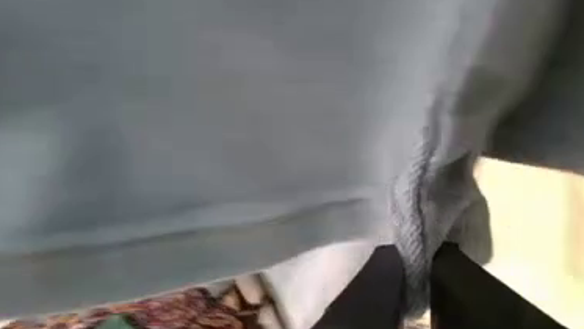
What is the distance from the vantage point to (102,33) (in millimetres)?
175

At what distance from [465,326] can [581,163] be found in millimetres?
141

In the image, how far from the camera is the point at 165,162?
0.607ft

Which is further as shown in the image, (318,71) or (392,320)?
(318,71)

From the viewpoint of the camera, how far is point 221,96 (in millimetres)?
176

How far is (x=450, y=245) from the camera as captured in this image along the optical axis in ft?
0.31

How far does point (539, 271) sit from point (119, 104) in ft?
0.67

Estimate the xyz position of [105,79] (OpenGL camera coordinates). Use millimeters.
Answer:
(-61, 28, -180)

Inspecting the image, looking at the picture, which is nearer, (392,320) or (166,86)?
(392,320)

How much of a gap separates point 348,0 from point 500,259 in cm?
17.4

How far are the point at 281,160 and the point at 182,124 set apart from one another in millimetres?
36

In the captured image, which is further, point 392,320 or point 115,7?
point 115,7

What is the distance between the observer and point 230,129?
0.585ft

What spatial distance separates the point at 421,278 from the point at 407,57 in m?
0.08

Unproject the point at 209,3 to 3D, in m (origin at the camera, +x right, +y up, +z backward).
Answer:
(-0.025, 0.051, -0.169)

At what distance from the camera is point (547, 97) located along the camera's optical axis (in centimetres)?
18.6

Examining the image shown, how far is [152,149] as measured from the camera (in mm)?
185

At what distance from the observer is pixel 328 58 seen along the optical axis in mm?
165

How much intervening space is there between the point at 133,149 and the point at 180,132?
0.059 feet

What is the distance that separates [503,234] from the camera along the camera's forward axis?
260 mm

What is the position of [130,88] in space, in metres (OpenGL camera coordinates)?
(-0.053, 0.025, -0.180)
